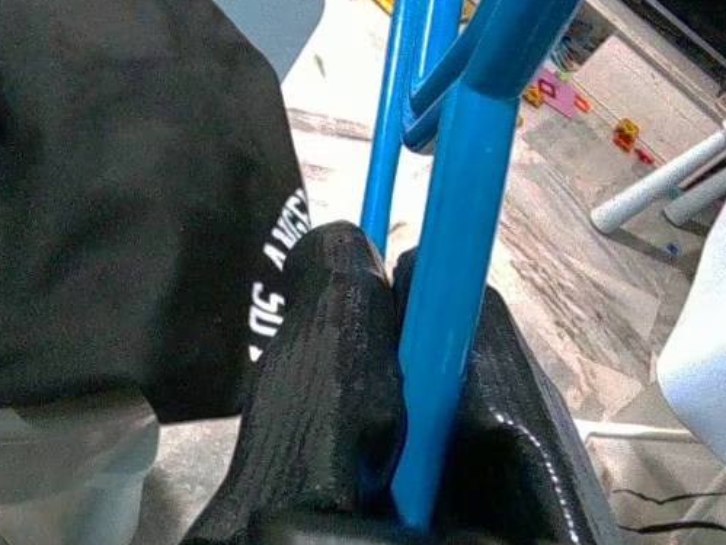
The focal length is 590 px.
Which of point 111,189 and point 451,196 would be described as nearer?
point 451,196

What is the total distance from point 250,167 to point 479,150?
0.676 feet

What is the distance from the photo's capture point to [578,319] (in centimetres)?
141.0

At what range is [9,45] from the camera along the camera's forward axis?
198mm

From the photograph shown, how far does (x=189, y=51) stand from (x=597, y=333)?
1331 millimetres

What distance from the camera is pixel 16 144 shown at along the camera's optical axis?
0.627ft

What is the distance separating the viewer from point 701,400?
268 mm

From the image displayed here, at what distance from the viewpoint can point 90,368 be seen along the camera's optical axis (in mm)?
180

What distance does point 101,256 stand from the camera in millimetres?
191

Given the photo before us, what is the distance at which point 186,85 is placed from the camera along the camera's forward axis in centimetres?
24.4

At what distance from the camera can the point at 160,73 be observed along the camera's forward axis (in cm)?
23.6

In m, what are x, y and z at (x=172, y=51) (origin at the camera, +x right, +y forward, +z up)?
(-0.082, 0.248, 0.095)

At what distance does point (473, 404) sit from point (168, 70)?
221 mm

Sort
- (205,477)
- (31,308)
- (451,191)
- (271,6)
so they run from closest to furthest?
(451,191)
(31,308)
(271,6)
(205,477)

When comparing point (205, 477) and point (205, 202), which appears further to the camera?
point (205, 477)

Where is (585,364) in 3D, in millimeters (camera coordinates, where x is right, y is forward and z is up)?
(483, 1336, -199)

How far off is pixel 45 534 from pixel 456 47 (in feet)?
2.64

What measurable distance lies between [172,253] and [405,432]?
0.16 m

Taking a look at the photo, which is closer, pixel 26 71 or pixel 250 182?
pixel 26 71

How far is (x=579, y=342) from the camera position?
1.37 m

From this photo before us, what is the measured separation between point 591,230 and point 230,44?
4.958 feet

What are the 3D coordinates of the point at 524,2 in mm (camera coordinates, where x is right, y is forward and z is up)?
(15, 56, 26)

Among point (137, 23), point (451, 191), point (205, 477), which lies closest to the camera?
point (451, 191)
